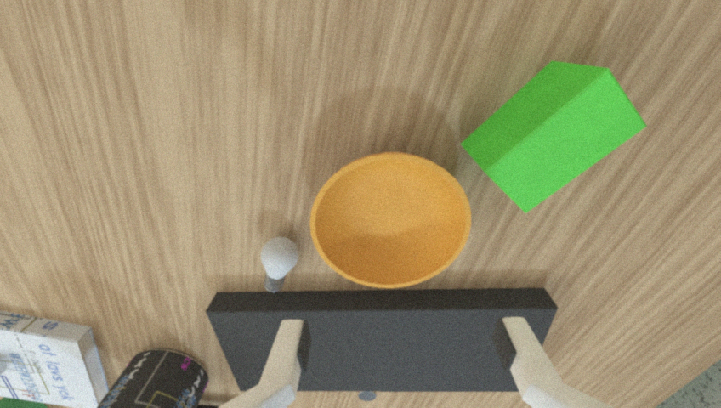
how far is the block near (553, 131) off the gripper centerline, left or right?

65 mm to the right

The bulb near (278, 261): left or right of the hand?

Left

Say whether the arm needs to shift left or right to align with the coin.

Left

